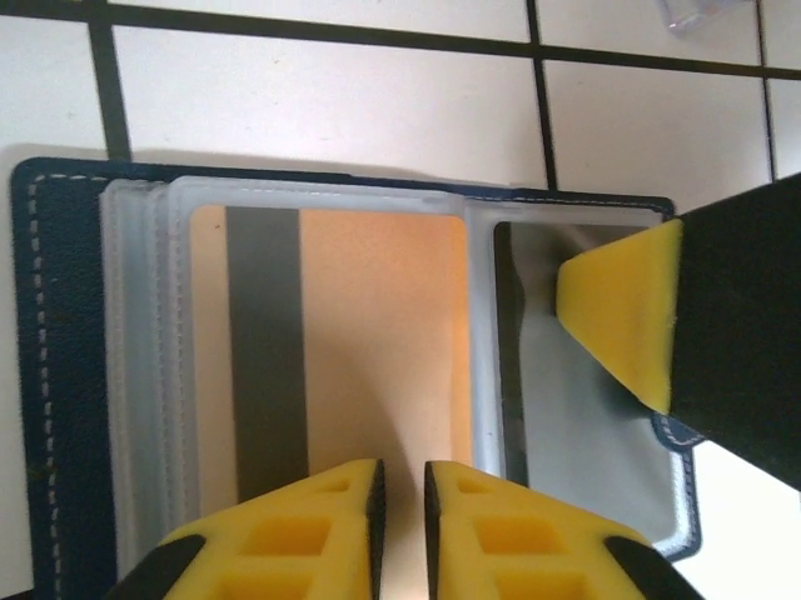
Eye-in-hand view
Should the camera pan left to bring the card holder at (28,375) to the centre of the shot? yes
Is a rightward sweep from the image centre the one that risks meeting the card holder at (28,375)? no
